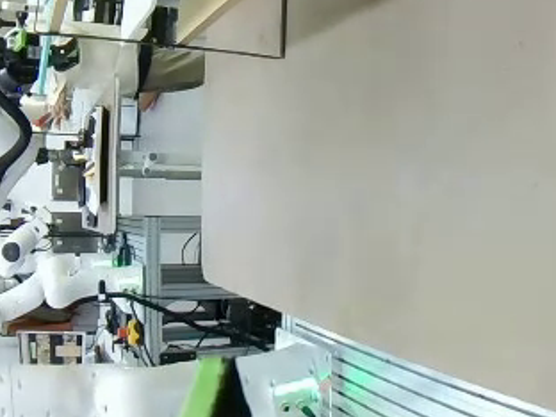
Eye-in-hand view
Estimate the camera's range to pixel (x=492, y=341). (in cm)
52.1 cm.
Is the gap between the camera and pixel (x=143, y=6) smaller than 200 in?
Yes.
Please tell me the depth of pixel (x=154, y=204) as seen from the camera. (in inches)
145.9 in.
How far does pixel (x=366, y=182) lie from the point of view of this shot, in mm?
716 mm.
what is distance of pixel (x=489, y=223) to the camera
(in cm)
52.5 cm.
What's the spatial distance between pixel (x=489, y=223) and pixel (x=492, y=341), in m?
0.103 m.
